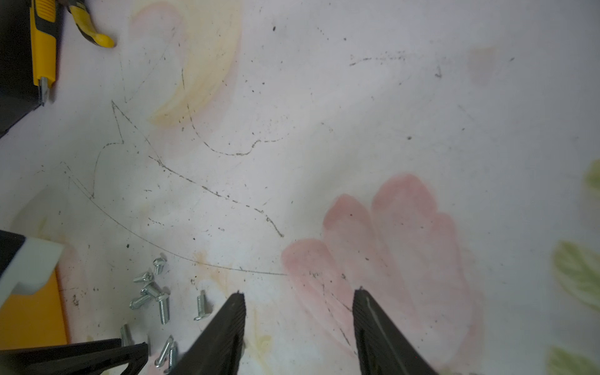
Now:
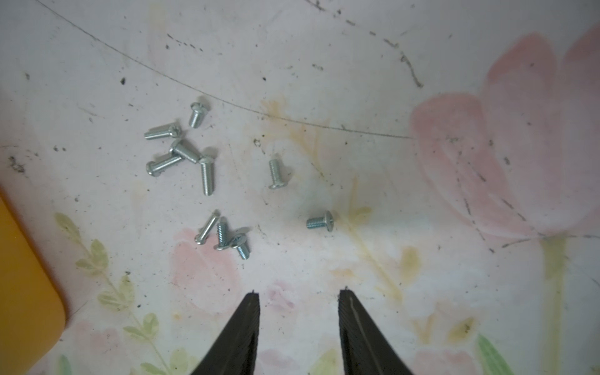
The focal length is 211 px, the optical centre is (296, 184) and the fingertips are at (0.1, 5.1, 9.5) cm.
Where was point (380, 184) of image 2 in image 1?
[272, 314]
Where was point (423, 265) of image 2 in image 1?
out of view
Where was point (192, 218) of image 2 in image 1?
[158, 341]
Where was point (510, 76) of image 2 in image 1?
[339, 224]
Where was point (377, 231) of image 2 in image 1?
[279, 359]
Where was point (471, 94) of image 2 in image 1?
[317, 239]
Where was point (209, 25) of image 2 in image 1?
[167, 211]
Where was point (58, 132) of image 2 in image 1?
[96, 278]
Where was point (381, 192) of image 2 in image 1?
[275, 321]
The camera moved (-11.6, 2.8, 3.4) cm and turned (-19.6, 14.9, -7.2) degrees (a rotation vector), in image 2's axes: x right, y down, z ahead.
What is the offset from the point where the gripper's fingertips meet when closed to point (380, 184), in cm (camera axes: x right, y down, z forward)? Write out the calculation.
Same point in image 1: (272, 314)
Lens distortion: small
Without the rotation = (272, 314) rotated by (19.6, -14.9, 7.2) degrees = (209, 227)
Parallax in x = 209 - 380 = -171 px
Pixels from centre = 209 - 296 = -87 px
Depth = (focal length * move right - pixels from centre * move ahead) / parallax = (211 * (-11.6) - (-87) * 3.4) / (-171) = (-2447.6 - (-295.8)) / (-171) = -2151.8 / (-171) = 12.6 cm
Right of the camera = (x - centre x) * depth / focal length = (380 - 296) * 12.6 / 211 = 5.0 cm
Down from the camera = (y - centre y) * depth / focal length = (184 - 184) * 12.6 / 211 = 0.0 cm
Offset = (right, down, depth) - fingertips = (5.0, 0.0, 12.6) - (0.1, 5.1, 9.5) = (4.9, -5.1, 3.1) cm
Would closing now pinch that exact spot? no
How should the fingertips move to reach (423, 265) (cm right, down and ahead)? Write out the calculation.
Same point in image 1: out of view, so can't triangulate
Depth by eye ~ 13.4 cm
Right of the camera ~ 8.1 cm
Down from the camera ~ 4.9 cm
Offset = (right, down, depth) - fingertips = (8.1, 4.9, 13.4) - (0.1, 5.1, 9.5) = (8.0, -0.2, 3.9) cm
Would closing now pinch that exact spot? no
